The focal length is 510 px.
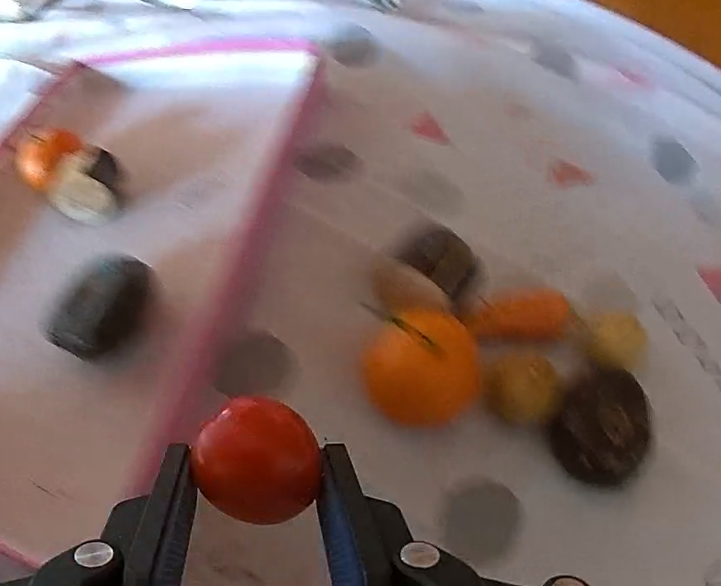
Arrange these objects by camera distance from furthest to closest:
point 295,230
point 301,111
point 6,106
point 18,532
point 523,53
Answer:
point 6,106 → point 523,53 → point 301,111 → point 295,230 → point 18,532

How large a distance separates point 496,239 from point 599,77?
0.509 feet

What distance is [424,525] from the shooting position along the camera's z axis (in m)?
0.160

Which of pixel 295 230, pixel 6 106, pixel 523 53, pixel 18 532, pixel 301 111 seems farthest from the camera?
pixel 6 106

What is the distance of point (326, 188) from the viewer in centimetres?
24.9

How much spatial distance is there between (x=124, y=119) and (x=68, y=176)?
0.322ft

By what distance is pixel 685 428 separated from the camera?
7.19 inches

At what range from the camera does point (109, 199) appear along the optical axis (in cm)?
22.7

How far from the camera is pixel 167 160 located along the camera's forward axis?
0.263m

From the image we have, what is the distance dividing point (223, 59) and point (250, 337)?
0.201m

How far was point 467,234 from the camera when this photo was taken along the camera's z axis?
0.776 feet

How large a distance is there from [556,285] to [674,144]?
15.4 centimetres

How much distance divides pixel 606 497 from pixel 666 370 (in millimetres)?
69

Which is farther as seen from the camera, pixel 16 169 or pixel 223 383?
pixel 16 169

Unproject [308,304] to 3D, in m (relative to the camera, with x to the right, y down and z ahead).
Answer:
(-0.022, 0.005, 0.210)

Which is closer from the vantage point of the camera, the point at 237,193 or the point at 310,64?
the point at 237,193

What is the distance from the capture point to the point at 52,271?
21.8cm

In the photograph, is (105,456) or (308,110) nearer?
(105,456)

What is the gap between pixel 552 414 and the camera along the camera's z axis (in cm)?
17.2

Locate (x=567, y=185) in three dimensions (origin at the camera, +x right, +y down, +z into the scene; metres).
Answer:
(0.117, -0.059, 0.261)

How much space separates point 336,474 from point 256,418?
0.069ft

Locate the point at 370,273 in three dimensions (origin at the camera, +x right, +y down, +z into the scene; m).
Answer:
(0.005, -0.008, 0.221)

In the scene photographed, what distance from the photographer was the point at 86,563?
64 mm
